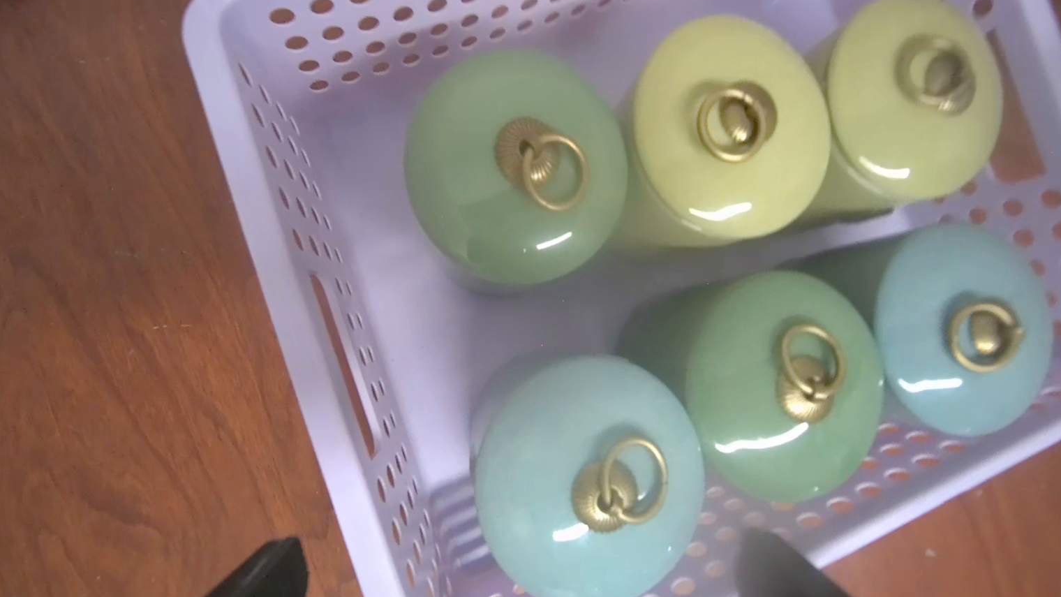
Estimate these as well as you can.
[request] The pale blue tea canister at 942,286: how wide?
Options: 0.304 m | 0.145 m | 0.070 m
[reply] 0.070 m
[request] In the actual world, the pale blue tea canister at 942,286 is how far from the green canister at 761,348?
Options: 0.039 m | 0.080 m | 0.019 m
[reply] 0.080 m
